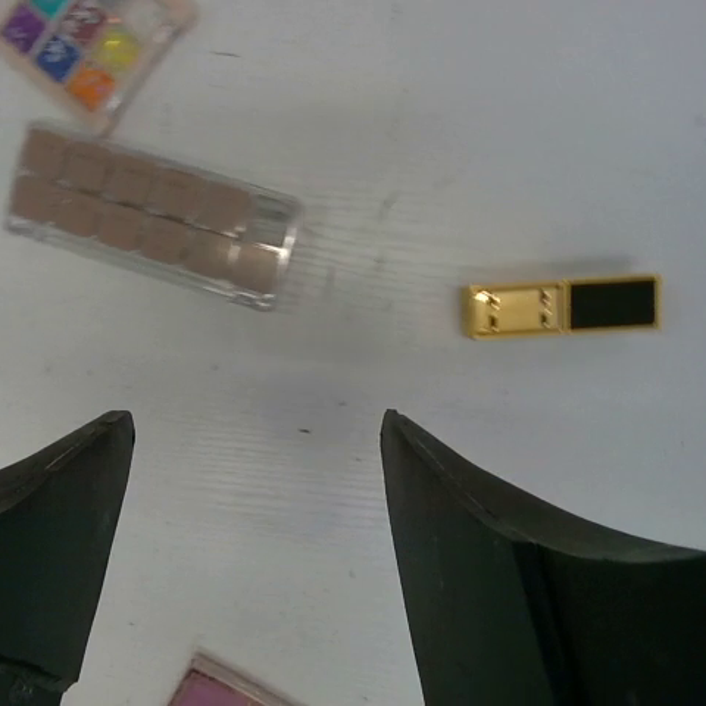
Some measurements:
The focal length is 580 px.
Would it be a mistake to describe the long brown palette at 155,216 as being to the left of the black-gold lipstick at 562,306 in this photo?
no
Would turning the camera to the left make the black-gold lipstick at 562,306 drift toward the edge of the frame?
yes
